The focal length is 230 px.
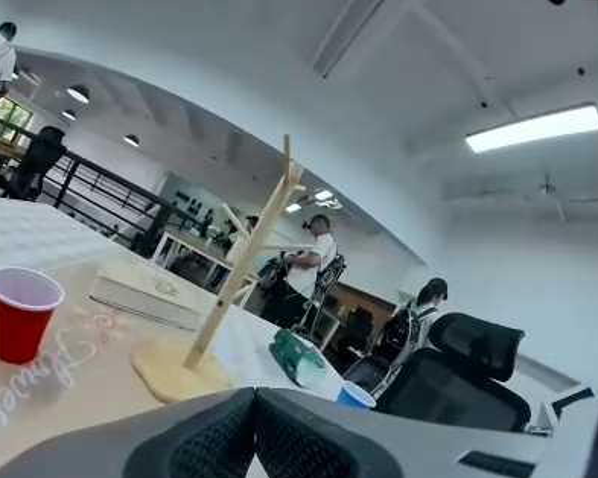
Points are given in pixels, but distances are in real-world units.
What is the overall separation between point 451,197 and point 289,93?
9.729ft

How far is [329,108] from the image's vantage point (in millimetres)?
3093

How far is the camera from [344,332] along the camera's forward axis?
3.446 m

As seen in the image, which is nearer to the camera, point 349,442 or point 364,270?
point 349,442

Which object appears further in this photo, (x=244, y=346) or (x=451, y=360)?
(x=451, y=360)

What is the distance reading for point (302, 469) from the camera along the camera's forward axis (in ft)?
0.197

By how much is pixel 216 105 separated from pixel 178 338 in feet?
9.966

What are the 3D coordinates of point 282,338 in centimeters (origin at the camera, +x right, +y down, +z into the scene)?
(-3.6, 24.7, 53.8)

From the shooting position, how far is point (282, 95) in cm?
288.1

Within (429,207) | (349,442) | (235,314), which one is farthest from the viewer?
(429,207)

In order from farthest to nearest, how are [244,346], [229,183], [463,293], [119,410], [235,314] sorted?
[229,183]
[463,293]
[235,314]
[244,346]
[119,410]

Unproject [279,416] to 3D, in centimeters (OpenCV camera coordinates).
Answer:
(-0.5, 7.0, 7.5)

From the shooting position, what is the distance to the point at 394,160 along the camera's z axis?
11.408 feet

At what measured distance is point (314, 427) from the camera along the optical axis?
2.55 inches

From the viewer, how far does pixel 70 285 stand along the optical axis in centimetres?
27.2

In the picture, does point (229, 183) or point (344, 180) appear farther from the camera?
point (229, 183)

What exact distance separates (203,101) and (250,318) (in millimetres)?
2884

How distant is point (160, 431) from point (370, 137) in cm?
377.0

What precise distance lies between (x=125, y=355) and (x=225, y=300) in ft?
0.524

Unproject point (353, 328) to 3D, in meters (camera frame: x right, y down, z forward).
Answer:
(0.869, 1.326, 3.368)

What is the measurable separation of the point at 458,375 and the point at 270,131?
2996 millimetres

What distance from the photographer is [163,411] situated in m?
0.063

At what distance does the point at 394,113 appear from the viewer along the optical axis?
318.1 cm
